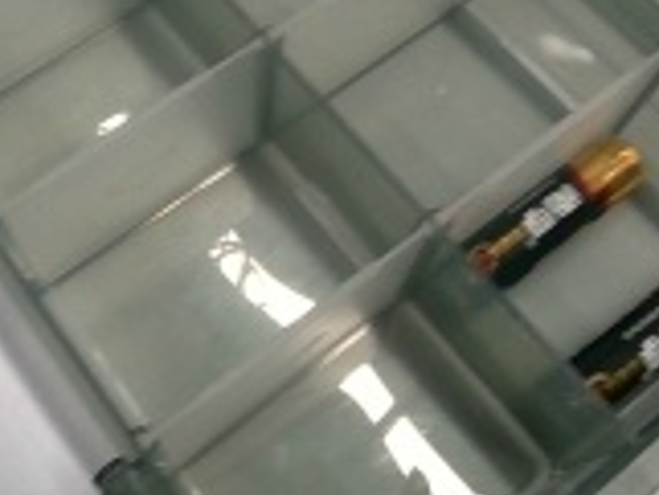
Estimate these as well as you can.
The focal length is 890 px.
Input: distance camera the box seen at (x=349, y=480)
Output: 182mm.
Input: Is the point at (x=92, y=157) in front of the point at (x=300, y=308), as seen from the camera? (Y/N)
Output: Y.
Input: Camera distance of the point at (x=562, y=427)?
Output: 167mm.
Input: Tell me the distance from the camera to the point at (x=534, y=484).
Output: 184mm.
